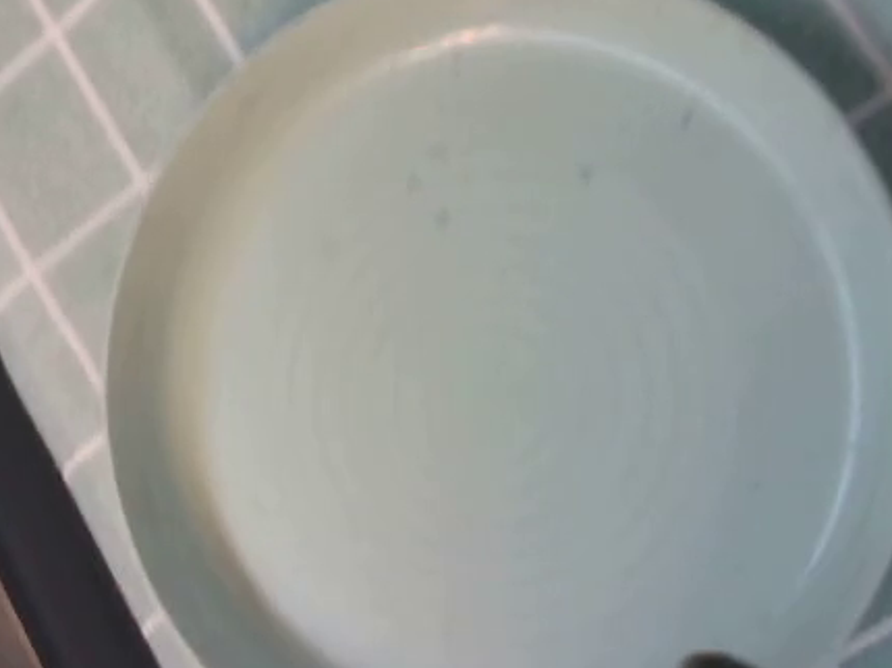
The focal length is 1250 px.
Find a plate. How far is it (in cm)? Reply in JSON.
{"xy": [515, 366], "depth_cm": 31.5}
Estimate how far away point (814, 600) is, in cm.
29.1
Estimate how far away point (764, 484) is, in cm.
29.6
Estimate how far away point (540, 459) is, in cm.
31.4
